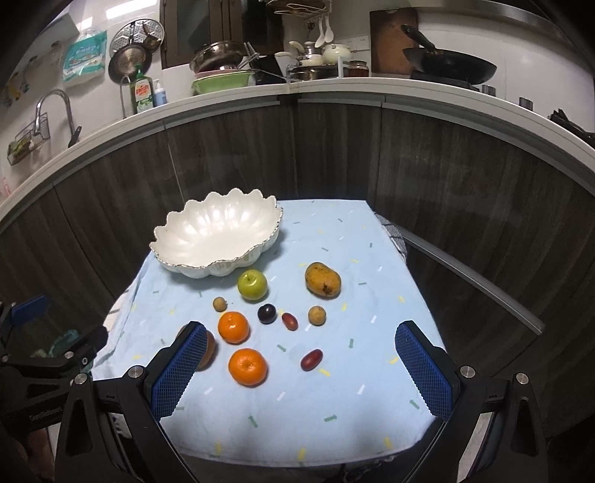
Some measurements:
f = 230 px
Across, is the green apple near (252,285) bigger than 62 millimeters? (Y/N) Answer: N
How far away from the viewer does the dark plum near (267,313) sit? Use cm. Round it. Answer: It's about 32 centimeters away.
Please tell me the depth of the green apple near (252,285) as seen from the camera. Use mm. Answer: Approximately 343 millimeters.
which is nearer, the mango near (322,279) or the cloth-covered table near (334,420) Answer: The cloth-covered table, I think.
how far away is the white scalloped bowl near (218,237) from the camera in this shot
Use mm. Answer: 499 millimeters.
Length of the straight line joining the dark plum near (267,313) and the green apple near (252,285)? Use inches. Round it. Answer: 2 inches
